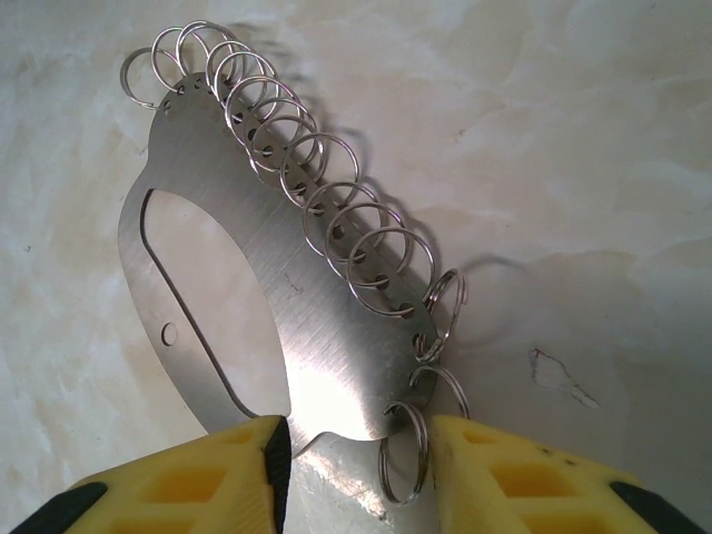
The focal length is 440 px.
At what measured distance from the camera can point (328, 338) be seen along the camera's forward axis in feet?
0.403

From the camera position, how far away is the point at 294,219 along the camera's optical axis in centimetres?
13.5

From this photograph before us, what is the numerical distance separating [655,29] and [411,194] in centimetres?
6.6

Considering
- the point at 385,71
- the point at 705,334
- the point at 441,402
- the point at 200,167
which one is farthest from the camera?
the point at 200,167

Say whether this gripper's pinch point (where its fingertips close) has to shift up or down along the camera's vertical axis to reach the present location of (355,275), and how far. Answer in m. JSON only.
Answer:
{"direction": "up", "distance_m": 0.034}

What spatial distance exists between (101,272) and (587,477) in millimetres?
180

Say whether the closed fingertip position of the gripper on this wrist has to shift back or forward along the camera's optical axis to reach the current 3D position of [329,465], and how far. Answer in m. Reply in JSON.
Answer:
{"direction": "forward", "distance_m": 0.024}

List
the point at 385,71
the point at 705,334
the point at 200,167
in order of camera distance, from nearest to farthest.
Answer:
the point at 705,334 → the point at 385,71 → the point at 200,167

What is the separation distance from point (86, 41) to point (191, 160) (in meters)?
0.113

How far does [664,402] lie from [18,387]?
0.772 ft

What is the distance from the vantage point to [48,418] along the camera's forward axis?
6.95 inches

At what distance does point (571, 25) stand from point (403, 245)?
6.8 centimetres

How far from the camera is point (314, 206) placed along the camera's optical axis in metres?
0.131

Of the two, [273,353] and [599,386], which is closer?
[599,386]

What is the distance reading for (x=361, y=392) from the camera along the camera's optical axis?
11.6 cm

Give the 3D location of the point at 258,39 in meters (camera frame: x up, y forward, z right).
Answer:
(0.084, 0.156, -0.035)

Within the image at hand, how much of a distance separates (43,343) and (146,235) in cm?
7.2

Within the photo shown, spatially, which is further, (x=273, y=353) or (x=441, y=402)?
(x=273, y=353)

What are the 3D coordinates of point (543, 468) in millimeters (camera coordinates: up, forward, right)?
(-31, 69, 30)

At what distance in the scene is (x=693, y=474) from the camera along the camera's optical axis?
83 millimetres

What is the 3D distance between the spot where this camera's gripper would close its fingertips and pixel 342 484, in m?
0.030

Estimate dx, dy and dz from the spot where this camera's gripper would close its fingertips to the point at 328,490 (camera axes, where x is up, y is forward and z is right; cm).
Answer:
(-2.3, 2.3, -0.8)

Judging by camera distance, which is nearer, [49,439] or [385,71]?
[385,71]

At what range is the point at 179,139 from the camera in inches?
6.52

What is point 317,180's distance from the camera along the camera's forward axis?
5.26 inches

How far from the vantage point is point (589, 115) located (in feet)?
0.334

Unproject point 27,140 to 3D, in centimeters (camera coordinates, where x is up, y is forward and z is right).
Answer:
(6.7, 22.3, -16.9)
